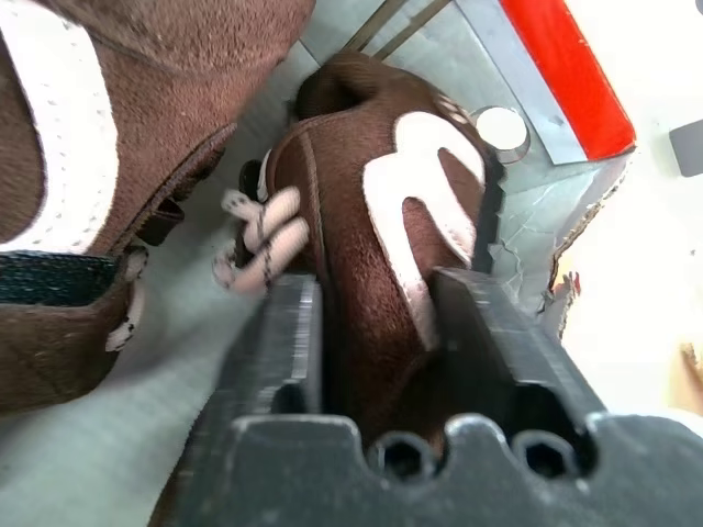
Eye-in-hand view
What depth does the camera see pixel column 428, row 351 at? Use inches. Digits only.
3.7

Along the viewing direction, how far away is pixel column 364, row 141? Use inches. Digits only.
4.4

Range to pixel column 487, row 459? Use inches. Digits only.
2.1

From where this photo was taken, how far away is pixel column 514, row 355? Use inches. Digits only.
2.7

